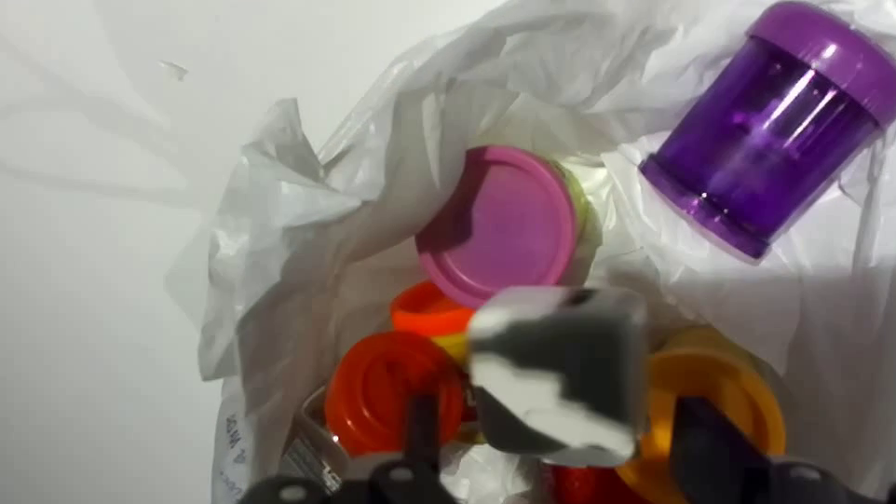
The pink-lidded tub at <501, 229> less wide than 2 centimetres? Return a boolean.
false
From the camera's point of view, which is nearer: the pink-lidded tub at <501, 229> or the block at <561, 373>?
the block
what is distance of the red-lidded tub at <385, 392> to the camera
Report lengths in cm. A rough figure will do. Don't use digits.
twenty-one centimetres
